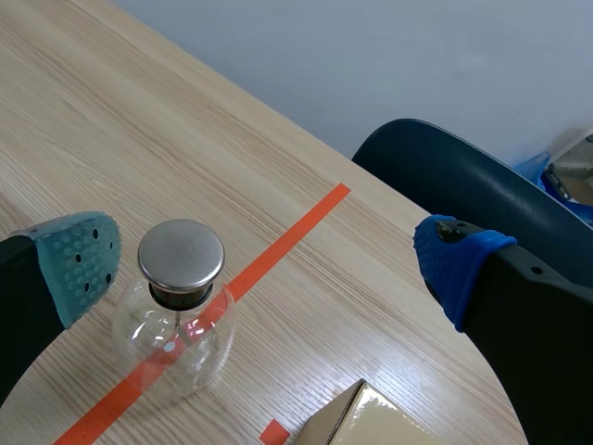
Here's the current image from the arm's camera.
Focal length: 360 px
Give the 3D distance separating pixel column 503, row 24 and the cardboard box at column 362, row 416.

1.268 meters

Give the 3D distance separating pixel column 147, row 368 and pixel column 329, row 67.

0.963 meters

Give the 3D distance separating pixel column 396, row 100 and pixel column 505, row 265.

1.200 meters

Give the 3D distance separating pixel column 459, row 80 and pixel column 567, row 142.

0.833 meters

What is the depth value of the cardboard box at column 362, row 416?

0.226 meters

